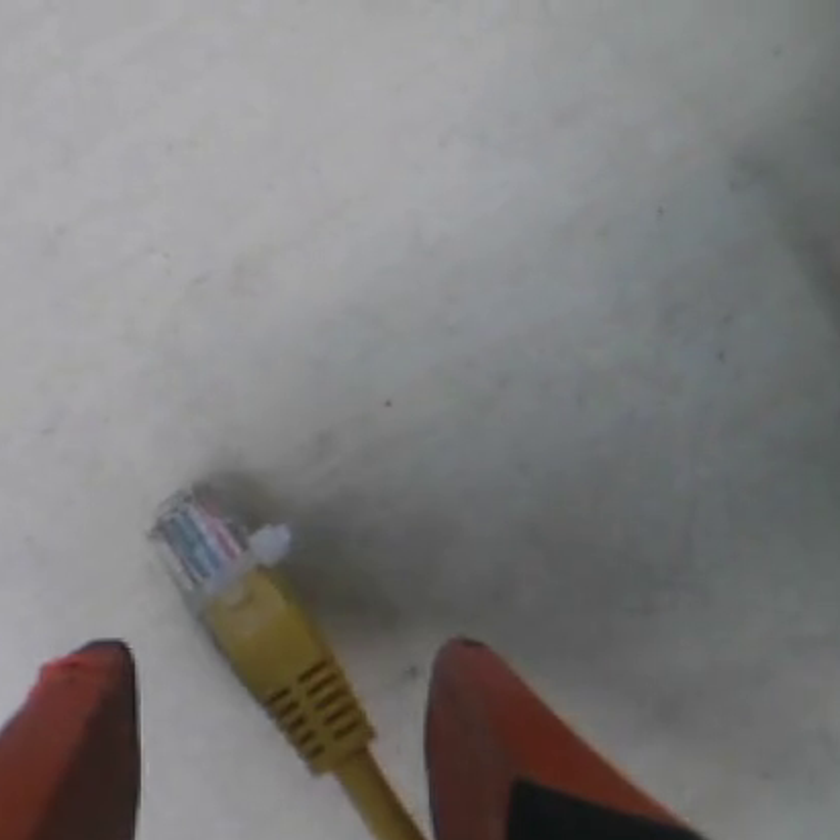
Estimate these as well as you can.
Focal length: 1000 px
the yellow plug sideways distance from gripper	2 mm to the left
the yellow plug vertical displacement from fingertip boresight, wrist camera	9 mm up
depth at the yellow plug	117 mm
